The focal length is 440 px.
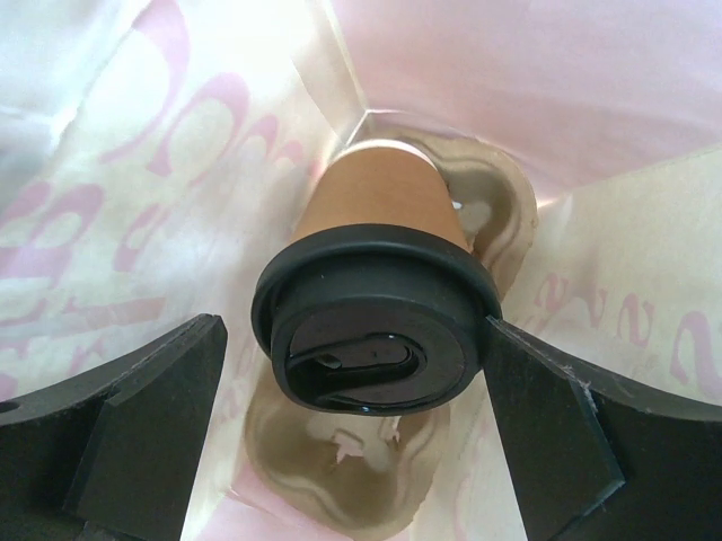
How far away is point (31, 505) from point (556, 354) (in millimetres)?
106

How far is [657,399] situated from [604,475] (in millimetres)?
17

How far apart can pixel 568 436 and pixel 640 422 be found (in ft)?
0.08

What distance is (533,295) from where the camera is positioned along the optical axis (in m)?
0.26

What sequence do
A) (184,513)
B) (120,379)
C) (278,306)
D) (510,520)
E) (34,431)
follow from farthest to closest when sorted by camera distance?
1. (510,520)
2. (278,306)
3. (184,513)
4. (120,379)
5. (34,431)

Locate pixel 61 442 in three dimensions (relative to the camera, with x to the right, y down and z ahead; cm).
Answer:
(-4.6, 2.6, 6.8)

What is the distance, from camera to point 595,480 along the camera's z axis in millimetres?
79

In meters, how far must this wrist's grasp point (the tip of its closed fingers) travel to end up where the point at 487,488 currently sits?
0.19

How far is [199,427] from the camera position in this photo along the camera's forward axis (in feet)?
0.41

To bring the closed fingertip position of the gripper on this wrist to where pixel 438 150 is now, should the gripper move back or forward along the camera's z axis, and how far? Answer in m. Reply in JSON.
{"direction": "forward", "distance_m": 0.082}

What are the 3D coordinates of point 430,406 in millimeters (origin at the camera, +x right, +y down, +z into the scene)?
(26, 50, 166)

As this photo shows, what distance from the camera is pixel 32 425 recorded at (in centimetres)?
6.2

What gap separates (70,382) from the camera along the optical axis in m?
0.09

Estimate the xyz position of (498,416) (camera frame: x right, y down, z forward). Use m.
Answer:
(0.041, 0.043, 0.133)

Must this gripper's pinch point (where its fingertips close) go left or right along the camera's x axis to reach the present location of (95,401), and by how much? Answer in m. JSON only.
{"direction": "left", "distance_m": 0.044}

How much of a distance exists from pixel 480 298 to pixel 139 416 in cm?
9.9

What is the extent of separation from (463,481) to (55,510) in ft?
0.85

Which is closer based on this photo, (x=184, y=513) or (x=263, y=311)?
(x=184, y=513)

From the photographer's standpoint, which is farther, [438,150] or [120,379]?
[438,150]

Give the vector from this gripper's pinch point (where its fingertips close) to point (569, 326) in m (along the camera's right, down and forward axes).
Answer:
(0.122, 0.012, 0.104)

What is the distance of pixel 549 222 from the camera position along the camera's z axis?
0.25m

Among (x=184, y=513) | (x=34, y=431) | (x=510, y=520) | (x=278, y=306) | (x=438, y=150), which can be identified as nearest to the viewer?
(x=34, y=431)

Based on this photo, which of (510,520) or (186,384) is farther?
(510,520)

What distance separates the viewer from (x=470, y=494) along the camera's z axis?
28.0cm

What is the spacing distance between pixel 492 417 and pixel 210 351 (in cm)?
19.7

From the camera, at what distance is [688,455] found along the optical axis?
57 mm

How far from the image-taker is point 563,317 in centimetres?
25.4
